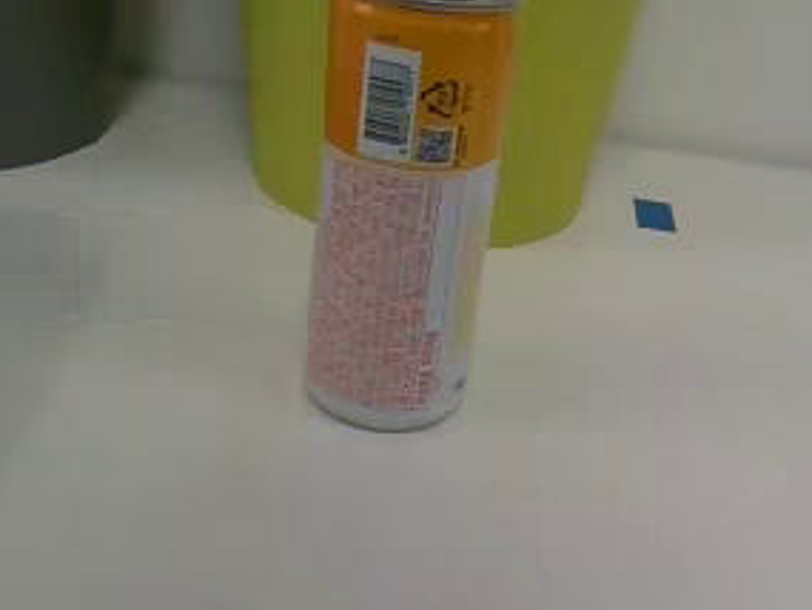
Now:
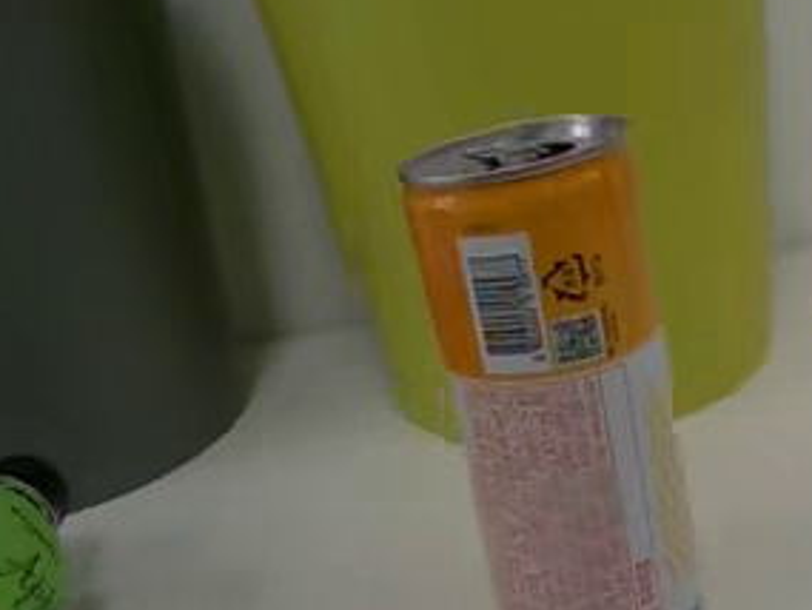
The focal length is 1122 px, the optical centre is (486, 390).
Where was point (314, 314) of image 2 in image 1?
[189, 65]
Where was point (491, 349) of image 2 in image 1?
[367, 133]
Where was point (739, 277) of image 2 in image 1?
[570, 148]
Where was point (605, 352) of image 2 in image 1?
[452, 162]
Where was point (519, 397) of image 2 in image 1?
[377, 178]
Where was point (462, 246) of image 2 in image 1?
[368, 47]
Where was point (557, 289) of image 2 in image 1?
[430, 103]
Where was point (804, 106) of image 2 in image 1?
[670, 22]
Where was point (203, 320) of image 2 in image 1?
[93, 37]
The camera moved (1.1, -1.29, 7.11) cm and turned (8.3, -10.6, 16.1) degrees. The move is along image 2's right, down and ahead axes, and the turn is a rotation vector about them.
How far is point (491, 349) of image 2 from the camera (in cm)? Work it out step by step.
In image 1: (367, 133)
Lens distortion: small
Corrected for the turn = (367, 133) rotated by (-8.3, 10.6, -16.1) degrees = (531, 312)
Shift in x = 531 - 491 = 40 px
Pixels from centre = 531 - 486 = 45 px
Depth = (focal length * move right - pixels from centre * move ahead) / shift = (1122 * 1.1 - 45 * 7.11) / 40 = (1234.2 - 319.95) / 40 = 914.25 / 40 = 22.9 cm
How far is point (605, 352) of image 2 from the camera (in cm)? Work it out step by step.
In image 1: (452, 162)
Lens distortion: small
Corrected for the turn = (452, 162) rotated by (-8.3, 10.6, -16.1) degrees = (618, 314)
Shift in y = 314 - 352 = -38 px
Pixels from centre = 314 - 390 = -76 px
Depth = (focal length * move down - pixels from centre * move ahead) / shift = (1122 * (-1.29) - (-76) * 7.11) / (-38) = (-1447.38 - (-540.36)) / (-38) = -907.02 / (-38) = 23.9 cm
